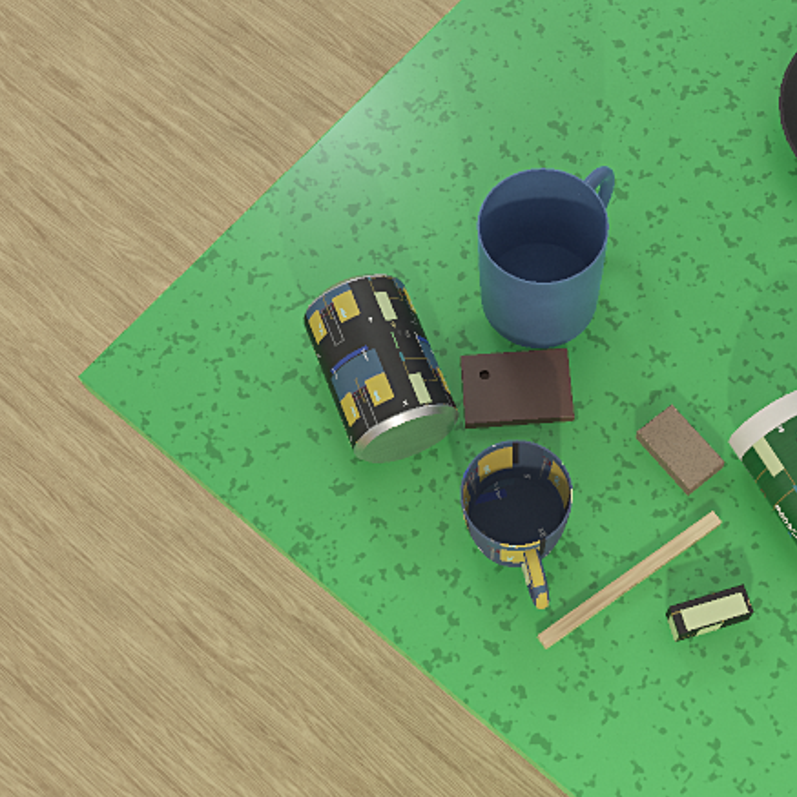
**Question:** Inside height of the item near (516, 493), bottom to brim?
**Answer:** 6.0 centimetres

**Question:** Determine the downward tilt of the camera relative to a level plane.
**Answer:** 68 degrees

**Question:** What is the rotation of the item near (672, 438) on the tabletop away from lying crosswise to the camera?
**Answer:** 53 degrees

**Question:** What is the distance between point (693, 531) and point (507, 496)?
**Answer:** 12.7 centimetres

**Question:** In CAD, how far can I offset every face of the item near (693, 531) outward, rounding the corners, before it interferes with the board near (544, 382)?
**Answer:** 10.8 centimetres

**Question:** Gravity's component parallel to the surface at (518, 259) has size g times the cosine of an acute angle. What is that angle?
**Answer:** 89 degrees

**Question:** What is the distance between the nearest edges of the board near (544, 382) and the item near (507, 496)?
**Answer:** 3.9 centimetres

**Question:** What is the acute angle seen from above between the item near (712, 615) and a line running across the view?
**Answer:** 15 degrees

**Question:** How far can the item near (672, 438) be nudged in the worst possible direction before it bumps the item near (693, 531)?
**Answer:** 1.9 centimetres

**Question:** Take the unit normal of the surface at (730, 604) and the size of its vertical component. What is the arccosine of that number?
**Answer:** 0 degrees

